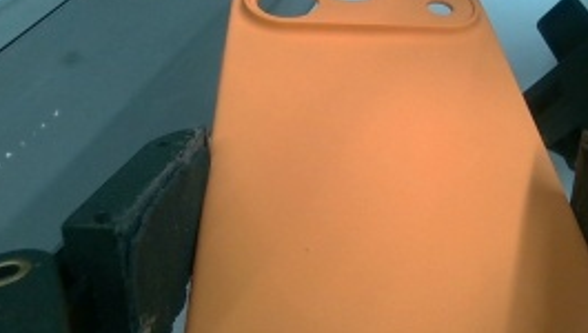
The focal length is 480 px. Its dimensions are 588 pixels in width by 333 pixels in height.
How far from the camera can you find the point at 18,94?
0.12 metres

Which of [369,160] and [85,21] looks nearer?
[369,160]

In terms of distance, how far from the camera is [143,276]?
71 mm

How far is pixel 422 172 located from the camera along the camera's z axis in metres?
0.09

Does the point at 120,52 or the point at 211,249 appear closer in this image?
the point at 211,249

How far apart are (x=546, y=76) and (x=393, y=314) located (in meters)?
0.11

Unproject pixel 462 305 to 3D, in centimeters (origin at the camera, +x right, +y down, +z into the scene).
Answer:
(2.8, 2.3, 7.8)

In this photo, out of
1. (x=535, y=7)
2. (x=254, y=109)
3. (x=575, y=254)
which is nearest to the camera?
(x=575, y=254)

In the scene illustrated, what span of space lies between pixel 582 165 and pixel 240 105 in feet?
0.23

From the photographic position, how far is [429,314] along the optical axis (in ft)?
0.26

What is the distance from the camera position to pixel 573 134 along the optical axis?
0.15 m

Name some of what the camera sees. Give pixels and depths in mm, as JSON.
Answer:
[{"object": "flat orange silicone phone case", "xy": [380, 194], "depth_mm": 91}]

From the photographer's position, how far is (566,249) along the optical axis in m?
0.08

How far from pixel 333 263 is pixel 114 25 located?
0.09 m

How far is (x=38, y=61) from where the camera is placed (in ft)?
0.39

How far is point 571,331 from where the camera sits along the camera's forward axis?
7.5 cm

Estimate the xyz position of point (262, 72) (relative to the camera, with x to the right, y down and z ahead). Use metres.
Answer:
(-0.007, -0.023, 0.116)

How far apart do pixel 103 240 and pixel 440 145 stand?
0.211 ft
